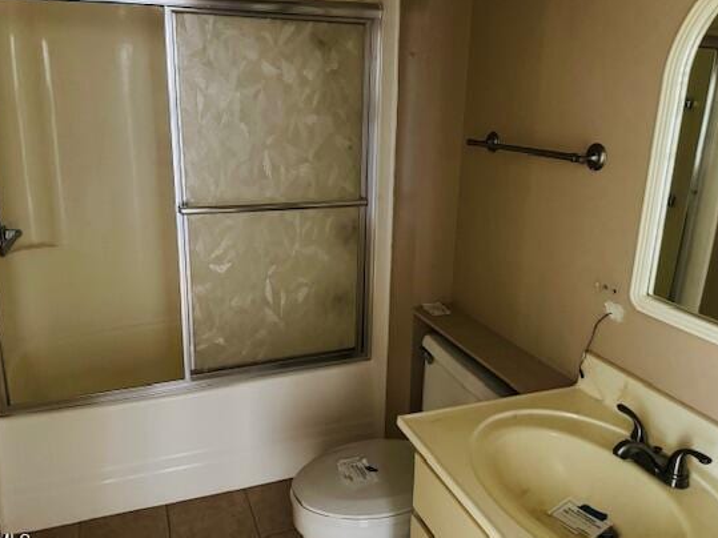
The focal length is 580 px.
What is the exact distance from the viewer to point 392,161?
2261 mm

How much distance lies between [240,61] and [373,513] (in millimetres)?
1617

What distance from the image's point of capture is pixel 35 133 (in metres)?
2.45

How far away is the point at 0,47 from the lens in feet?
7.60

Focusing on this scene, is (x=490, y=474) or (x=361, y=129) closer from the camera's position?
(x=490, y=474)

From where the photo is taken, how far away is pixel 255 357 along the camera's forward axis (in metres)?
2.44

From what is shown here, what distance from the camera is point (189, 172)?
6.91 feet

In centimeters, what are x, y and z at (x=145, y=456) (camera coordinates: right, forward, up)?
(-83, 227, -73)

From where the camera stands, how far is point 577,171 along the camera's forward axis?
5.37 feet

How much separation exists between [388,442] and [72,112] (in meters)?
1.92

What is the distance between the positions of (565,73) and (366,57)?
81 cm

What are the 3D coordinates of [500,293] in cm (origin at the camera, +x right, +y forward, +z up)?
(50, 207, -9)

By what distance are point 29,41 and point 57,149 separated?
449mm

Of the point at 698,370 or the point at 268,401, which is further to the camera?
the point at 268,401

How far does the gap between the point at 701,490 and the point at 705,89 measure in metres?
0.85

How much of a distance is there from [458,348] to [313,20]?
1295mm

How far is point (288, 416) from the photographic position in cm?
246

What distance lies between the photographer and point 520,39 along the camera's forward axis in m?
1.85

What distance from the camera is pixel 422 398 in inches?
93.8

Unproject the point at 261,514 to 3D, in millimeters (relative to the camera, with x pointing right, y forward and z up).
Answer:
(-383, 2308, -964)

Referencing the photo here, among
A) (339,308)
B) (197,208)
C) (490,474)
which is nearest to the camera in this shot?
(490,474)

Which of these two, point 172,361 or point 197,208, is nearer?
point 197,208

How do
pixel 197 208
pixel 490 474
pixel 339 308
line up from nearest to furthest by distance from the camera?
pixel 490 474
pixel 197 208
pixel 339 308
